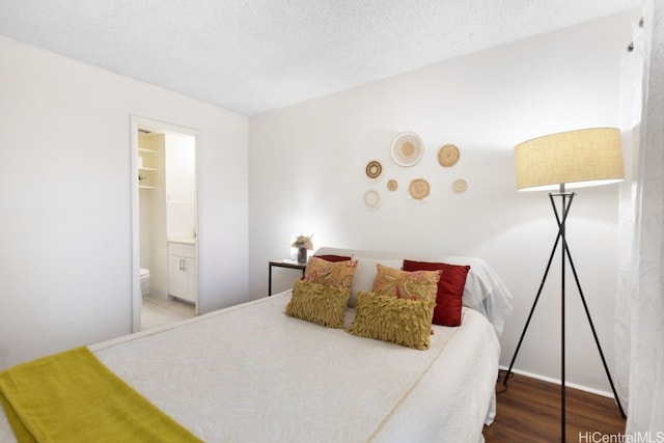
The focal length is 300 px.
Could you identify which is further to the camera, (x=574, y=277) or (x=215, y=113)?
(x=215, y=113)

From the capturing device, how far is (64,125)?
100 inches

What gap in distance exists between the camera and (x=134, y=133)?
2.95m

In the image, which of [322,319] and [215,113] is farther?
[215,113]

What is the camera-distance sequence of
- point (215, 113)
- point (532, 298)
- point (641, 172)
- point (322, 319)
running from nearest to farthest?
1. point (641, 172)
2. point (322, 319)
3. point (532, 298)
4. point (215, 113)

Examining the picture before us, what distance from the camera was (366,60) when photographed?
8.41ft

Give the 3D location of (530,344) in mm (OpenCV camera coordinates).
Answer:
(1496, 930, 2256)

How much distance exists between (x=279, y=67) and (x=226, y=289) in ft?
8.83

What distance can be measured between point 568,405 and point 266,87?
359 cm

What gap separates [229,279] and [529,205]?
11.1 feet

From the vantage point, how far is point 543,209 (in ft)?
7.16

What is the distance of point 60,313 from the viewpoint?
8.29 feet

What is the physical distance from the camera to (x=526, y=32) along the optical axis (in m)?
2.19

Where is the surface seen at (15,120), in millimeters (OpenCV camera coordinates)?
(-2439, -774, 2305)

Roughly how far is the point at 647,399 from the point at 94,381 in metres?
2.06

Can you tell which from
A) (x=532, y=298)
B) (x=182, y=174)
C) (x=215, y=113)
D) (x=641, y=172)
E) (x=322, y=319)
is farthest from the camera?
(x=182, y=174)

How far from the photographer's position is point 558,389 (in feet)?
6.77

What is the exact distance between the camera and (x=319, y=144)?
134 inches

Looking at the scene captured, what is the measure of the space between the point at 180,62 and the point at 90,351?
2.35m

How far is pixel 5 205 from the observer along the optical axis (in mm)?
2273

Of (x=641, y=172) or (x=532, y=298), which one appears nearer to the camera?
(x=641, y=172)

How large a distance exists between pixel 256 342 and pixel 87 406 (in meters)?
0.73

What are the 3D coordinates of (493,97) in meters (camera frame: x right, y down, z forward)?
(1.28, -0.99, 2.38)
